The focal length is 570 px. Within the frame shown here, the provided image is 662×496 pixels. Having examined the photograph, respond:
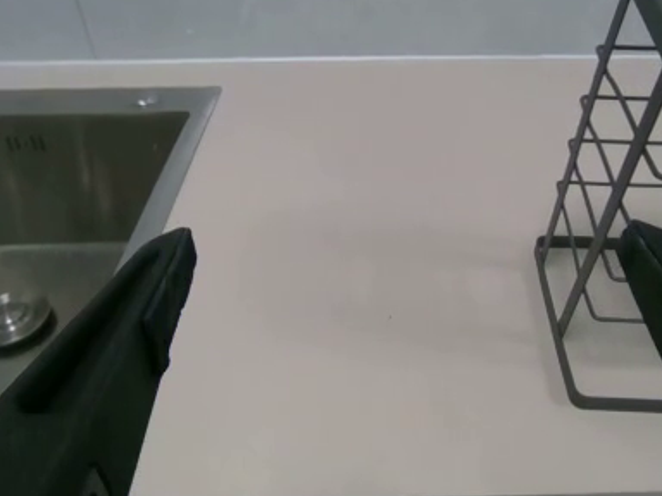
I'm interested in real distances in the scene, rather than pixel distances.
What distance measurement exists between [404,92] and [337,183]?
197mm

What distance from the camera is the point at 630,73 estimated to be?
0.674 metres

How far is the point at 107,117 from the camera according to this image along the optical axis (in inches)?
24.73

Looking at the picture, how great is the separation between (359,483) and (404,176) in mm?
299

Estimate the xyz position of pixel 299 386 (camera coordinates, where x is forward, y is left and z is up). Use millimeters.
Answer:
(346, 19, -86)

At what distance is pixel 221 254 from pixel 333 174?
0.137 metres

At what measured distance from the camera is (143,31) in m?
0.722

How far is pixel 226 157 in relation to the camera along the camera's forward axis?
55.4cm

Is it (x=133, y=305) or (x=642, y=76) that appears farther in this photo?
(x=642, y=76)

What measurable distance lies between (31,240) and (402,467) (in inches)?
22.94

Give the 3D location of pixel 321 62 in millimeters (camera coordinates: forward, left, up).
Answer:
(718, 11, 230)

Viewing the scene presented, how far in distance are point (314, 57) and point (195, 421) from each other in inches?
20.93

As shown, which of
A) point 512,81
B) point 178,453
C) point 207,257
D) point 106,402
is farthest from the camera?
point 512,81

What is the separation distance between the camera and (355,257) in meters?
0.436

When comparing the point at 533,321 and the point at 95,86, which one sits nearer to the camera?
the point at 533,321

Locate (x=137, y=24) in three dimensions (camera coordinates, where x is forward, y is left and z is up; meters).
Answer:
(0.716, 0.234, 0.270)

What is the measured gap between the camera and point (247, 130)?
1.945 feet

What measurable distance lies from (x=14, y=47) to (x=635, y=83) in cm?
75.6

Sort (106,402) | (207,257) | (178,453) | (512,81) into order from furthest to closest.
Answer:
(512,81) → (207,257) → (178,453) → (106,402)

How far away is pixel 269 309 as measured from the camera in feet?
1.306

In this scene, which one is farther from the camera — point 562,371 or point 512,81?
point 512,81

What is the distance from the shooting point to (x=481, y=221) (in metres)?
0.463

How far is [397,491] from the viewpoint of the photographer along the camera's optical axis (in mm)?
290
